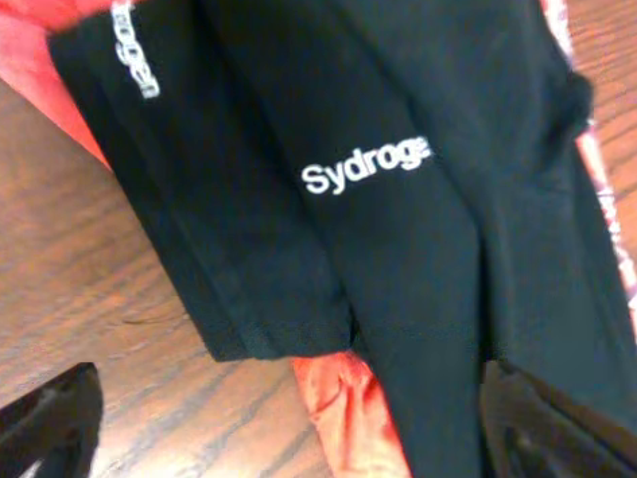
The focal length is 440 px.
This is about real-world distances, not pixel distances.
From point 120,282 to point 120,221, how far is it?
24 mm

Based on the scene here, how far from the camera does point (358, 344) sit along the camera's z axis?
18.7 centimetres

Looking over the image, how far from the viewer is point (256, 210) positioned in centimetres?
17.1

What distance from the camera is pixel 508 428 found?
0.281ft

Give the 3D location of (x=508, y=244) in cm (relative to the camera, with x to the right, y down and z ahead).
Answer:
(8.0, 0.2, 19.1)

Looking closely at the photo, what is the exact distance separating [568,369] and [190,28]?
217 millimetres

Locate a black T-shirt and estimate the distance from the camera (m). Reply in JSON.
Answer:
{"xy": [427, 225], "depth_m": 0.178}

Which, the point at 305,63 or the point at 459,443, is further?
the point at 459,443

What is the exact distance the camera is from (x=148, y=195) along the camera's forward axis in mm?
165

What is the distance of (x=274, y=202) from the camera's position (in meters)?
0.17

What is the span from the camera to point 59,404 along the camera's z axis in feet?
0.25

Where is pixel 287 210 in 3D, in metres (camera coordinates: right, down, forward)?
(-0.013, -0.011, 0.173)

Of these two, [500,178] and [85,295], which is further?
[500,178]

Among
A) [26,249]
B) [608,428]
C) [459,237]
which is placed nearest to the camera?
[608,428]

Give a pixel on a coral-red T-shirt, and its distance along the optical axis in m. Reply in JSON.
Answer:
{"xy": [336, 389], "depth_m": 0.188}

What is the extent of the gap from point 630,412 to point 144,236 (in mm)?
243

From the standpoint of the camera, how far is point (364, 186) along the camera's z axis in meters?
0.17

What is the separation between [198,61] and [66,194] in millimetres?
71

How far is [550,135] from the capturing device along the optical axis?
207mm
